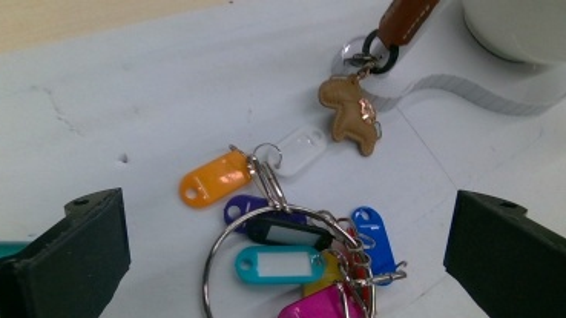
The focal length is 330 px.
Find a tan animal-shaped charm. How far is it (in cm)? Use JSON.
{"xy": [355, 126], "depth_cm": 21.9}
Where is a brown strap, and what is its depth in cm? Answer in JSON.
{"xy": [401, 28], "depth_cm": 18.5}
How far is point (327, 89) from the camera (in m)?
0.213
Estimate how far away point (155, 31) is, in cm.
22.6
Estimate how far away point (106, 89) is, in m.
0.201
